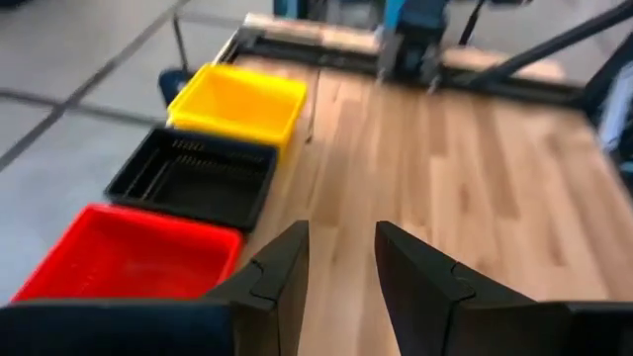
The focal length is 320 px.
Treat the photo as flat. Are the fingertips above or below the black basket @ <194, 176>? Below.
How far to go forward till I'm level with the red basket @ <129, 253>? Roughly 203 mm.
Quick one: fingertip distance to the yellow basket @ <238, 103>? Roughly 428 mm.
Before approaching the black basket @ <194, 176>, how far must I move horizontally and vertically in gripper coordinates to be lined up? Left by 188 mm / down by 93 mm.
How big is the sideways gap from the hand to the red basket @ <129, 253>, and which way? Left by 219 mm.
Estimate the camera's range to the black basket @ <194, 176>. Roughly 454 mm.
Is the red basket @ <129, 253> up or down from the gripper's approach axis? Down.
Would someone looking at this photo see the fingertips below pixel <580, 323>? No.
